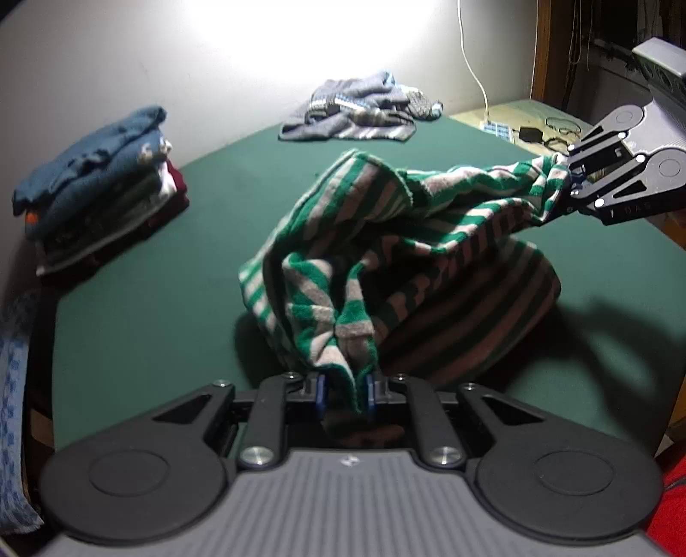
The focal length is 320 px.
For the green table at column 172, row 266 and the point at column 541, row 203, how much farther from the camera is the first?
About 14.6cm.
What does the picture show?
It shows two robot grippers holding a striped cloth above a green table with other clothes on it.
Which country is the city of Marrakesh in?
Marrakesh is in Morocco.
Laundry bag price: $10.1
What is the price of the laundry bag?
The laundry bag costs $10.1.
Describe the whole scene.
A gripper in the foreground and a second gripper on the right are holding a green and pale striped cloth over a green table. A stack of folded clothes sits on the left, and a crumpled grey and blue garment lies at the back. Behind the table is a pale wall with a white cable hanging in front of it.
